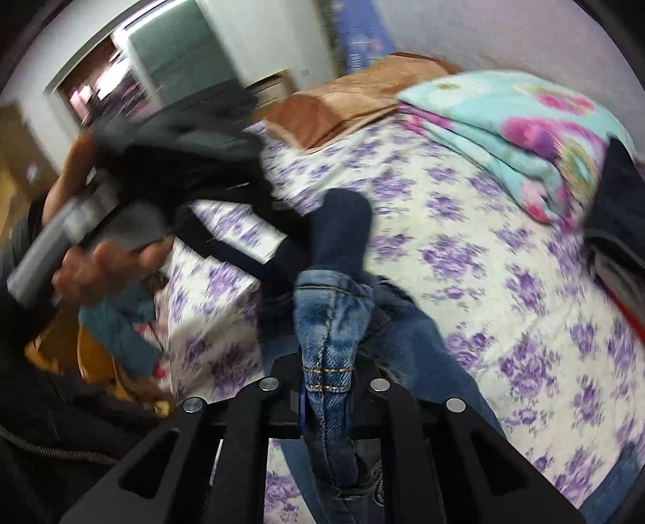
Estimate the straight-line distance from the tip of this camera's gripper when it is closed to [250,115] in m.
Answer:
0.168

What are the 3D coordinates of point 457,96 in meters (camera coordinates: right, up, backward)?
(0.242, 0.322, -0.314)

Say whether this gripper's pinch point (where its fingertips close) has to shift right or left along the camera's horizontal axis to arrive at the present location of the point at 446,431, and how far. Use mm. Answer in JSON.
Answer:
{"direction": "right", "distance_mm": 36}

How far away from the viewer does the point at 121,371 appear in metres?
0.479

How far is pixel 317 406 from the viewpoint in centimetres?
8.0

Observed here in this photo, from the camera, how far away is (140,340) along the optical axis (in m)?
0.547

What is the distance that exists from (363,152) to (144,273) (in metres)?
0.425

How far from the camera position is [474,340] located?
20.1cm

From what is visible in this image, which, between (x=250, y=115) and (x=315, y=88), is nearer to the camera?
(x=250, y=115)

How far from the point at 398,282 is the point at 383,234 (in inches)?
3.02

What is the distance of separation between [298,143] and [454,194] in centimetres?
37.7

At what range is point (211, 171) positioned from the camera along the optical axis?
9.8 centimetres

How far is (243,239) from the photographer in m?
0.394

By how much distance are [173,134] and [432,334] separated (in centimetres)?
22.5

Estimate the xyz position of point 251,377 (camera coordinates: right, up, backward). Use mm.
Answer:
(-83, -118, -259)

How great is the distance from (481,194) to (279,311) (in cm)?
31.9

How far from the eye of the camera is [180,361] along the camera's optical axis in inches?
11.45

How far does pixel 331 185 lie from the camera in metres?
0.405

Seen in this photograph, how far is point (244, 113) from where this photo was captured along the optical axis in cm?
13.8

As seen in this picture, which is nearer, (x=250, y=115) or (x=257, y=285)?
(x=250, y=115)

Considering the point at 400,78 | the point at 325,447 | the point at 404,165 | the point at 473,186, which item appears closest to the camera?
the point at 325,447

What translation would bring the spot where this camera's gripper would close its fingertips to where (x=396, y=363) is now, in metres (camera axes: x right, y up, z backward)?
(0.056, -0.035, -0.054)

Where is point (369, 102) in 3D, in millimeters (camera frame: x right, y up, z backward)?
(107, 404, -476)

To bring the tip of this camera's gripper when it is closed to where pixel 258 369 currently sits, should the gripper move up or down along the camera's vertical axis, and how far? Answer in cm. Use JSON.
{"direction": "down", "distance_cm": 7.2}

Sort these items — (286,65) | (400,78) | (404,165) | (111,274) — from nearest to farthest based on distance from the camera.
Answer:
(111,274), (404,165), (400,78), (286,65)

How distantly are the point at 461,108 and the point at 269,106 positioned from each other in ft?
4.091
